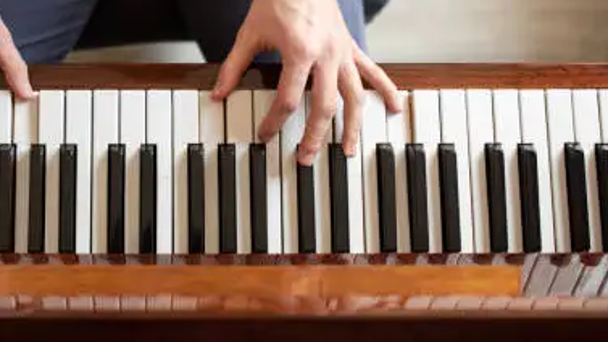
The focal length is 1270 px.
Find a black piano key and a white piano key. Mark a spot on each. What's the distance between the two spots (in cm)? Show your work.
Black piano key: at (576, 197), depth ≈ 113.3 cm
White piano key: at (83, 160), depth ≈ 114.2 cm
Offset across the image ≈ 44.3 cm
Depth offset = 114.2 - 113.3 = 0.9 cm
Straight-line distance = √(offset across the image² + depth offset²) = √(44.3² + 0.9²) = 44.3 cm
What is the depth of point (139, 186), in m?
1.136
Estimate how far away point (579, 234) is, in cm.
112.8
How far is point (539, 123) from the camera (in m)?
1.145
